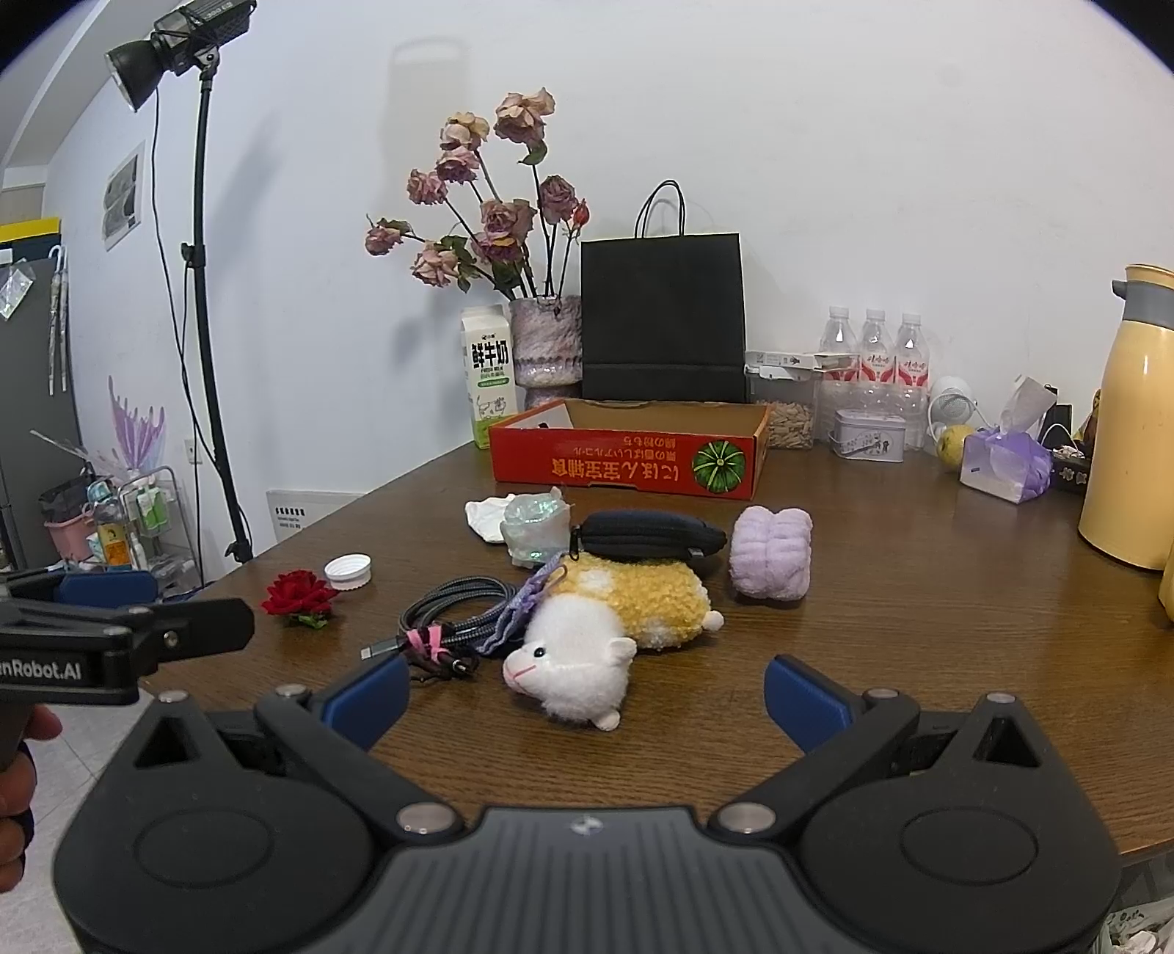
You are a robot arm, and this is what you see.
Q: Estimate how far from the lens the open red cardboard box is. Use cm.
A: 60.7 cm
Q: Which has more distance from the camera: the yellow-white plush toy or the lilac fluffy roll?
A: the lilac fluffy roll
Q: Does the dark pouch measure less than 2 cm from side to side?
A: no
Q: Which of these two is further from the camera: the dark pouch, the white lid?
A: the white lid
